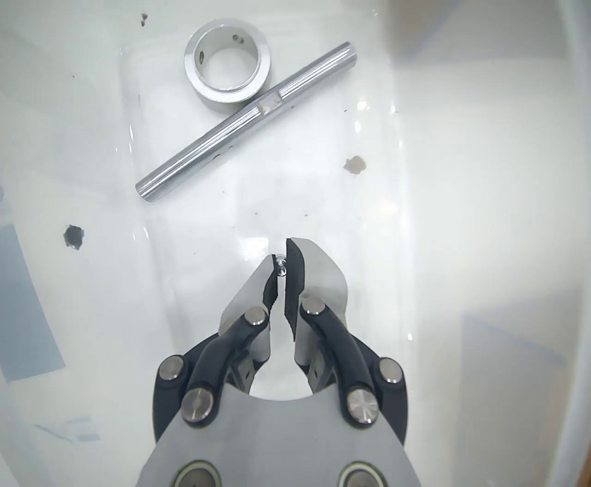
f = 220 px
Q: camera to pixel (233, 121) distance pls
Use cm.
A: Somewhere near 13.9 cm.
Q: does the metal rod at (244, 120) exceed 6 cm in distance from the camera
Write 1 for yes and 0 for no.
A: 1
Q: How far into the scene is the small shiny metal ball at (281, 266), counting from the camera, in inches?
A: Roughly 4.7 in from the viewpoint.
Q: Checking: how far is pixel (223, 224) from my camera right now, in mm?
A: Its depth is about 151 mm.
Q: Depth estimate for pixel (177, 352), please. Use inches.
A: Its depth is about 6.2 in.
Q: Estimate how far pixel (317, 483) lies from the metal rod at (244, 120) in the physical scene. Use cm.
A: roughly 16.3 cm
